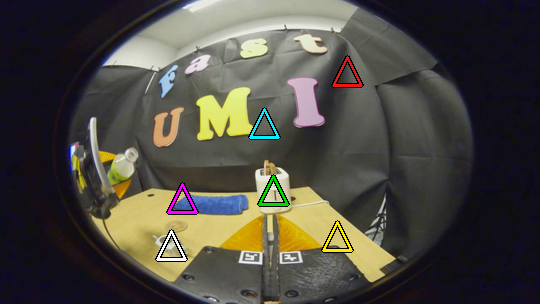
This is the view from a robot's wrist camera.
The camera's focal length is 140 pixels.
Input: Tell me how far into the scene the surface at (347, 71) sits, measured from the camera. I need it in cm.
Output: 51.6cm
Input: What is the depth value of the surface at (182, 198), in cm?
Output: 69.6cm
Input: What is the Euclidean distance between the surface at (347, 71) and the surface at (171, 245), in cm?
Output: 107.9cm
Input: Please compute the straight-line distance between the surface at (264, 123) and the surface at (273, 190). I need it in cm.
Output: 39.6cm
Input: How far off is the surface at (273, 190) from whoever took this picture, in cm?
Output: 47.3cm
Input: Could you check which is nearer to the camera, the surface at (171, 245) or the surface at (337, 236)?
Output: the surface at (171, 245)
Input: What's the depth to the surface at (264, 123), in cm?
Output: 67.7cm
